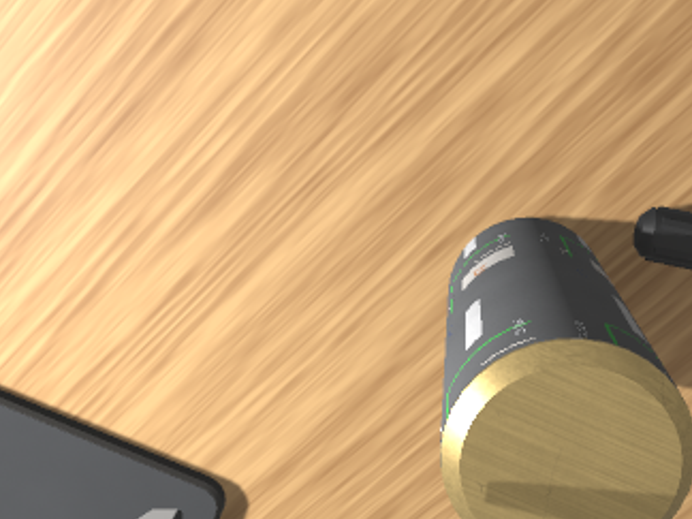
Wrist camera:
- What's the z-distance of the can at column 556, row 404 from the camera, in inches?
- 7 inches.
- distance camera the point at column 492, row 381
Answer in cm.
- 17 centimetres.
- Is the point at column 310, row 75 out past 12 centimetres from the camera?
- Yes.
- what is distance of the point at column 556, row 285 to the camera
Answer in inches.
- 8 inches.
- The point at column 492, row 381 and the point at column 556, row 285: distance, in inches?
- 2 inches.
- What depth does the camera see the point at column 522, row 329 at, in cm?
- 18 centimetres.
